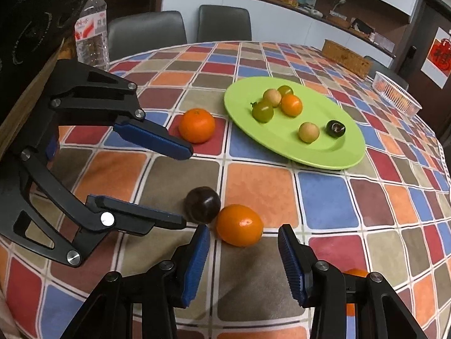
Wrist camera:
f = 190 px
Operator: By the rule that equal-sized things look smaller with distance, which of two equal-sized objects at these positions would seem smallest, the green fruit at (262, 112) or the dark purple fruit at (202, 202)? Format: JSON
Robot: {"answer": "the green fruit"}
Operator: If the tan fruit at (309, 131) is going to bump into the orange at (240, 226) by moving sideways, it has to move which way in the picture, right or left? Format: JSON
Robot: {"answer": "left"}
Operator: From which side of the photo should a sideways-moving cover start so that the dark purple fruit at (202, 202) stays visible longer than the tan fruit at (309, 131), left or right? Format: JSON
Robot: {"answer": "right"}
